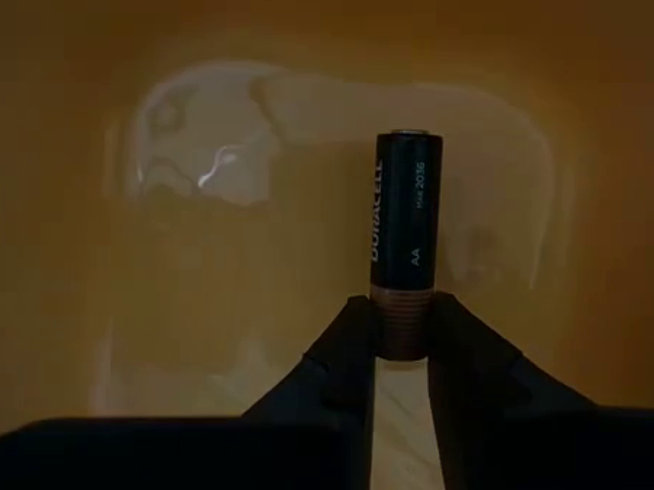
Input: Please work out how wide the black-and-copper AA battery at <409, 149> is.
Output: I'd estimate 1.3cm.
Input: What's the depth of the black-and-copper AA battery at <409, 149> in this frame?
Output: 9.5cm or so.
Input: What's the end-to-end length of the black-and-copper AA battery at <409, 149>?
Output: I make the black-and-copper AA battery at <409, 149> about 4.6cm.
